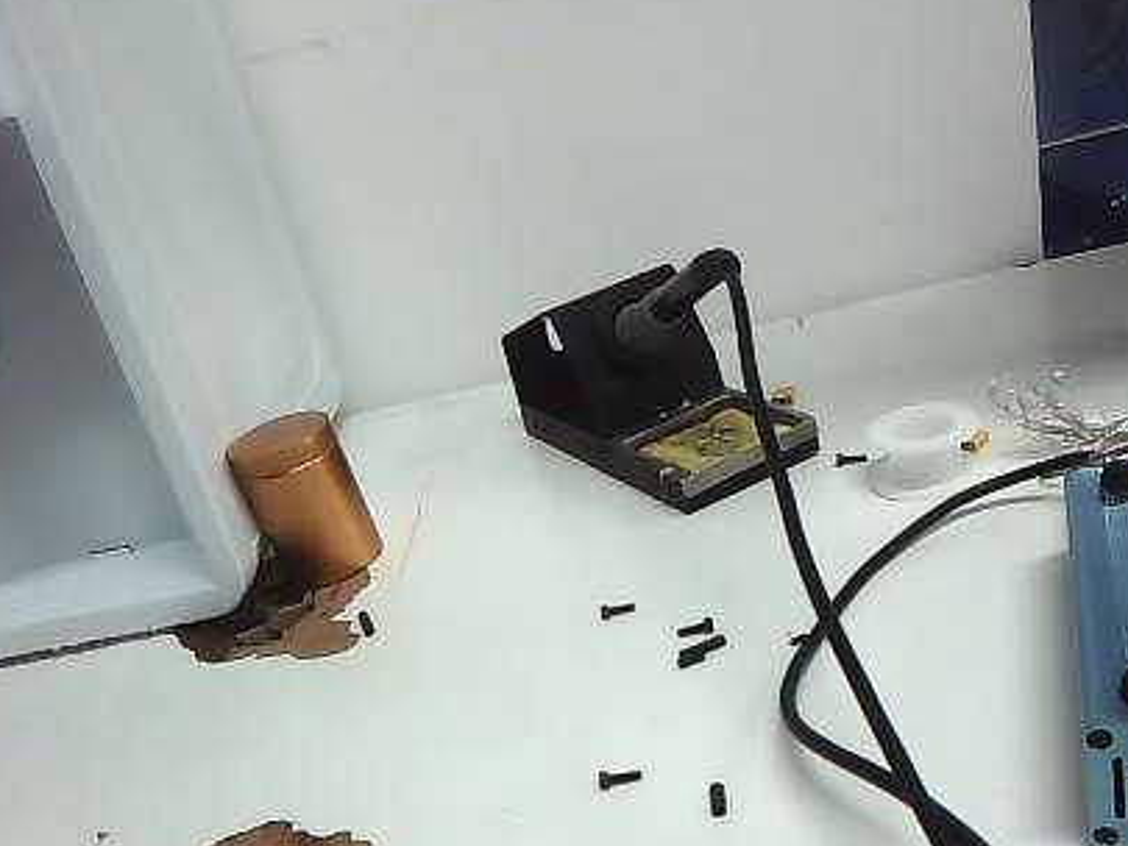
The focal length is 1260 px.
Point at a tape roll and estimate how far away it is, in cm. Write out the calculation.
Position in the image: (914, 438)
Edges: (874, 458), (974, 433)
Size in pixels = √((974 - 874)² + (458 - 433)²) = 103 px
Physical size ≈ 4.0 cm
Depth = focal length × physical size / size in pixels = 1260 × 4.0 / 103 = 48.9 cm
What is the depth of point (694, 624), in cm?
45.7
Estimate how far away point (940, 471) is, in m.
0.508
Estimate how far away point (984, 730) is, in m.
0.373
